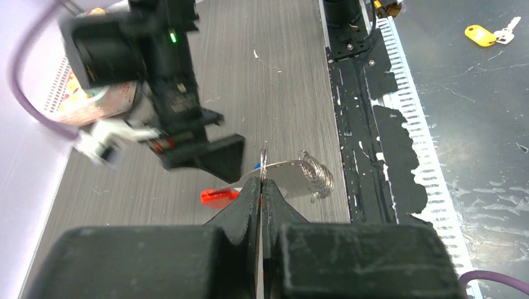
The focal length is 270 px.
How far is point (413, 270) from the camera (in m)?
0.031
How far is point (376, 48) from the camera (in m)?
0.480
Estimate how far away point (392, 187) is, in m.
0.376
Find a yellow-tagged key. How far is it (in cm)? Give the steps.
Position in the image: (476, 32)
Edges: (467, 27), (493, 44)
Size in pixels = √((493 − 467)² + (44 − 27)²) = 31 px
True size ≈ 4.7 cm
Distance from the camera = focal length × true size ÷ size in pixels = 270 × 4.7 ÷ 31 = 40.9 cm
